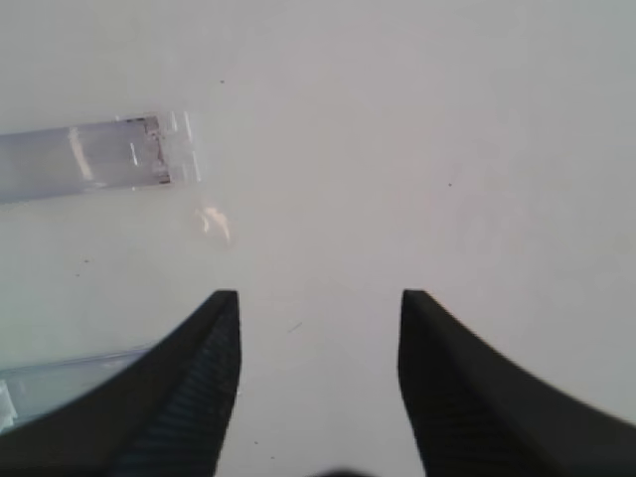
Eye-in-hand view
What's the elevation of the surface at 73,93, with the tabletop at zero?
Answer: roughly 0 millimetres
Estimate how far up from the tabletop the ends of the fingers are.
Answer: roughly 143 millimetres
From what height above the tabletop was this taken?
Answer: roughly 254 millimetres
